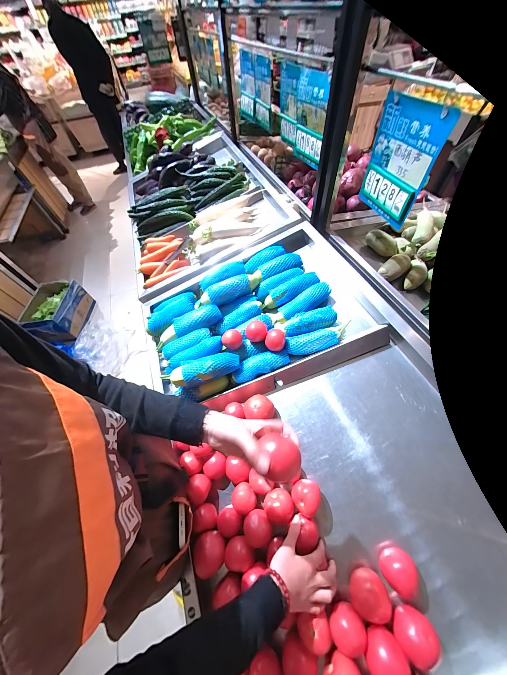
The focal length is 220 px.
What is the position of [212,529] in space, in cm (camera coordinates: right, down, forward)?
(-9.9, 46.2, 53.2)

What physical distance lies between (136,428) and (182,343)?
395 millimetres

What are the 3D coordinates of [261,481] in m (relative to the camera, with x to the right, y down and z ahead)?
(0.019, 0.353, 0.541)

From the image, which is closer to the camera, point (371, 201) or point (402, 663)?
point (402, 663)

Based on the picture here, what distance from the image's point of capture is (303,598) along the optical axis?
15.63 inches

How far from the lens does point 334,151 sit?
0.79 meters

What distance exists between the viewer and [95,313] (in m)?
1.94

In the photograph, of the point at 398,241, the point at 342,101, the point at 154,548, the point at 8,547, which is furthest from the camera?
the point at 398,241

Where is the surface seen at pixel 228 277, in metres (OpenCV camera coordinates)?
(-0.092, -0.225, 0.829)

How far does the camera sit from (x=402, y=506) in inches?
19.10

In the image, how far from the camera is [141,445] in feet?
1.41

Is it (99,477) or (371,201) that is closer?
(99,477)

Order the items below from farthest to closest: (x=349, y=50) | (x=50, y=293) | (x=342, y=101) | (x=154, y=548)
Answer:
1. (x=50, y=293)
2. (x=342, y=101)
3. (x=349, y=50)
4. (x=154, y=548)

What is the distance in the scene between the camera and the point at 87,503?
19.8 centimetres

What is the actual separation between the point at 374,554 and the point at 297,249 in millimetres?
960

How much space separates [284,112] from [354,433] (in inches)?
53.34

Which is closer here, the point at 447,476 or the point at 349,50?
the point at 447,476

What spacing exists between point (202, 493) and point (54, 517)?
0.45 meters

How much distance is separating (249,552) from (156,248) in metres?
1.20

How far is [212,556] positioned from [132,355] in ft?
5.33

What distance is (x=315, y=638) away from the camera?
0.40m

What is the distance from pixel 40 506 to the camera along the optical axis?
0.17 m

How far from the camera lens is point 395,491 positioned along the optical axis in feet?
1.64
